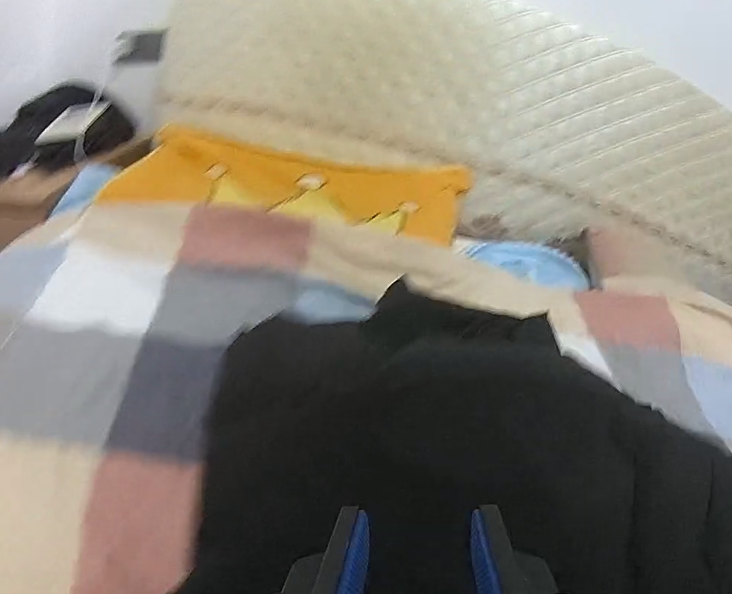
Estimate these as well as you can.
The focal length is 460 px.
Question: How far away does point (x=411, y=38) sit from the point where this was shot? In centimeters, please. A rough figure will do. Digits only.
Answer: 80

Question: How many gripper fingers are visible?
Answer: Two gripper fingers are visible.

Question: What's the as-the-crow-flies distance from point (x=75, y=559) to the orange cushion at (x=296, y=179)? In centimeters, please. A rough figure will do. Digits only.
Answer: 66

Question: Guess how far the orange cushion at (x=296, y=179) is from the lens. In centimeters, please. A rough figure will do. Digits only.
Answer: 78

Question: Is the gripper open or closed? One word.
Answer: Open

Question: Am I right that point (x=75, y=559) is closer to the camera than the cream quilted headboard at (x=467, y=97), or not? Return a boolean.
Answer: True

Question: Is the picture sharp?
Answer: No, the picture is somewhat blurry.

